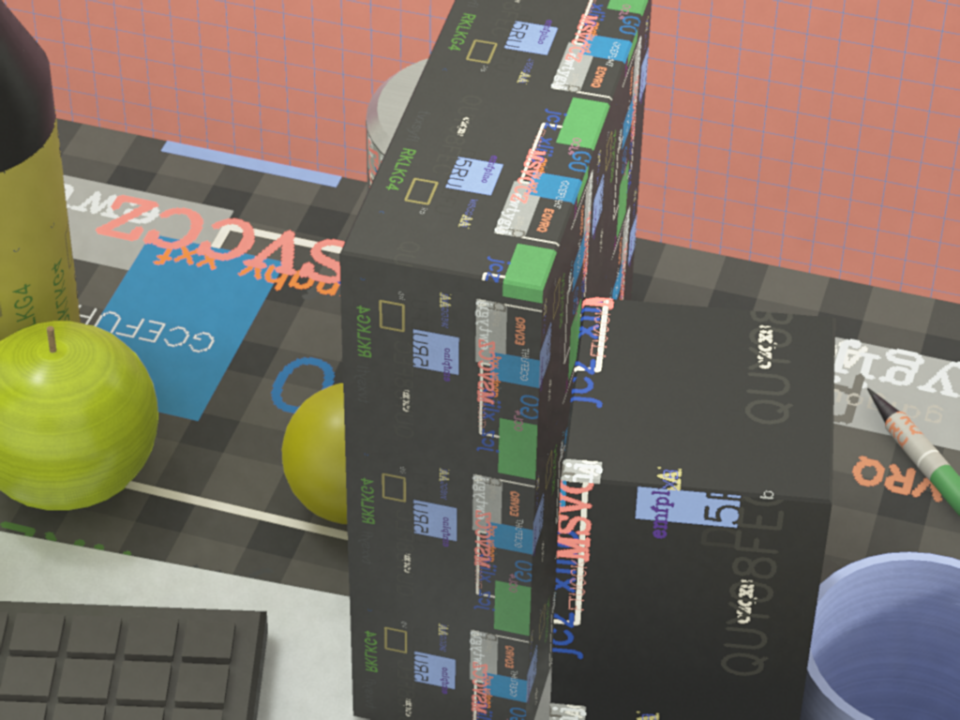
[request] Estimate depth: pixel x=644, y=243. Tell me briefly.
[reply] That's 105.8 cm.
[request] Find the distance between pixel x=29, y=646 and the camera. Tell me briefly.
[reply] I'd estimate 87.6 cm.
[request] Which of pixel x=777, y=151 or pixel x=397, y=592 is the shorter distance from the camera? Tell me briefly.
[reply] Pixel x=397, y=592 is closer to the camera.
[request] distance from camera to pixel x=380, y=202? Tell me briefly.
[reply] 75.5 cm.
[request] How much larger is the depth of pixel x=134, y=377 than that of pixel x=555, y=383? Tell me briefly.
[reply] Looks like 13.6 cm.
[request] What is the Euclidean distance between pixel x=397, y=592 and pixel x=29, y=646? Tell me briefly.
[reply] My estimate is 13.3 cm.
